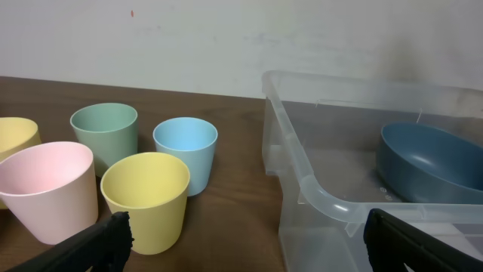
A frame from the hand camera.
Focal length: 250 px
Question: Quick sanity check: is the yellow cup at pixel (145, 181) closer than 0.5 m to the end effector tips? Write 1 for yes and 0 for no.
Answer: 1

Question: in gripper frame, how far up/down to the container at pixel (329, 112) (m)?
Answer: Move the gripper 0.072 m down.

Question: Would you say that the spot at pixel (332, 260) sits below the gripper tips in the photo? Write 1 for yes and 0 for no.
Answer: 1.

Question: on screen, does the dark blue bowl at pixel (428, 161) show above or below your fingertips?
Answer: In the frame, the dark blue bowl at pixel (428, 161) is above the fingertips.

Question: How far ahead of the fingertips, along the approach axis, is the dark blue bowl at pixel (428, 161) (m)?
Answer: Estimated 0.281 m.

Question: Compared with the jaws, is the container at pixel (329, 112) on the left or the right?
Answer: My answer: right.

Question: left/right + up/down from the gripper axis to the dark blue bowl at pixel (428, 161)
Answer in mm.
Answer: Move 314 mm right and 146 mm down.

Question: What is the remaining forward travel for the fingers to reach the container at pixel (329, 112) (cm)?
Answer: About 31.2 cm, forward only.

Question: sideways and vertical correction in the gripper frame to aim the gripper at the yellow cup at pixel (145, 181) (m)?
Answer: It's 0.107 m left and 0.090 m down.

